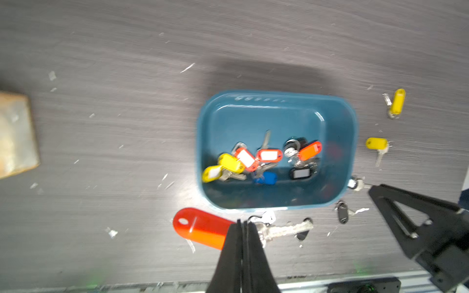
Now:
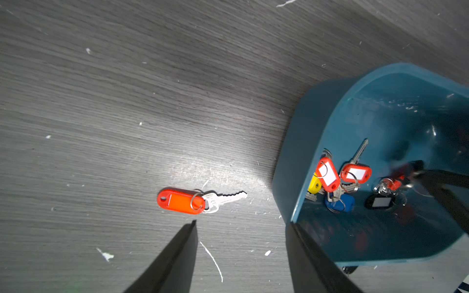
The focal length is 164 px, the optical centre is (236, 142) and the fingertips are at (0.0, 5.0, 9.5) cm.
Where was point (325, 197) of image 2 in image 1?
[251, 176]
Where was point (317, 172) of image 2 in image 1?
[237, 158]
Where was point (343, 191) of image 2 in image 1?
[264, 169]
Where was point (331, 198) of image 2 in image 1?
[255, 176]
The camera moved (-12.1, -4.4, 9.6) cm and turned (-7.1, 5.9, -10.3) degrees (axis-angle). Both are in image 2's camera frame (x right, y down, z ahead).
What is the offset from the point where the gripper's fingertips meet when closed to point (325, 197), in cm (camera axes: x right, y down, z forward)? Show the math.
Match in image 1: (251, 176)
Lens distortion: small
Corrected for the turn = (251, 176) rotated by (7.1, -5.9, 10.3) degrees = (230, 156)
Disparity in x = 230 - 325 = -95 px
Pixels from centre = 230 - 236 = -6 px
Depth = (focal length · move right - pixels from centre · move ahead) / disparity = (164 · (-12.1) - (-6) · 9.6) / (-95) = (-1984.4 - (-57.6)) / (-95) = -1926.8 / (-95) = 20.3 cm
Right of the camera ≈ 11.0 cm
Down from the camera ≈ 6.4 cm
From the fingertips = (right, down, depth) - fingertips = (11.0, 6.4, 20.3) - (0.0, 5.0, 9.5) = (11.0, 1.4, 10.8) cm
Is that point where the fingertips would close? no
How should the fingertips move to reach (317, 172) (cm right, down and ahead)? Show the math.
Match in image 1: (237, 158)
Lens distortion: small
Corrected for the turn = (237, 158) rotated by (7.1, -5.9, 10.3) degrees = (219, 136)
Disparity in x = 219 - 317 = -98 px
Pixels from centre = 219 - 236 = -17 px
Depth = (focal length · move right - pixels from centre · move ahead) / disparity = (164 · (-12.1) - (-17) · 9.6) / (-98) = (-1984.4 - (-163.2)) / (-98) = -1821.2 / (-98) = 18.6 cm
Right of the camera ≈ 9.2 cm
Down from the camera ≈ 3.1 cm
From the fingertips = (right, down, depth) - fingertips = (9.2, 3.1, 18.6) - (0.0, 5.0, 9.5) = (9.2, -1.9, 9.1) cm
Is that point where the fingertips would close? no
